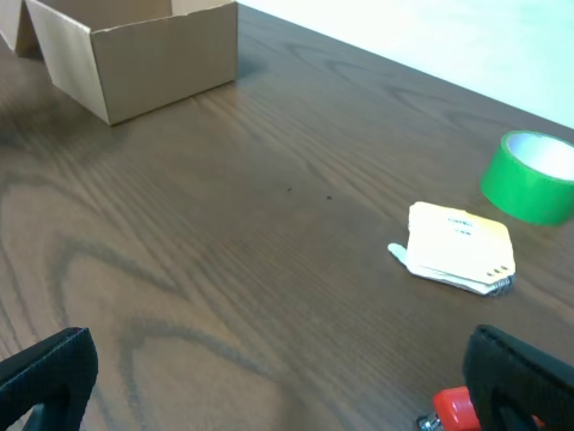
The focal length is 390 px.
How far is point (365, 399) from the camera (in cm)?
23.2
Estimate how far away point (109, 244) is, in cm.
30.1
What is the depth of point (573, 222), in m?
0.371
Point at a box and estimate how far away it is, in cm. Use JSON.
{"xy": [135, 53], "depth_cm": 39.6}
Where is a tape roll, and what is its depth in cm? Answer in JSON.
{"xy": [542, 175], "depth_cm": 33.5}
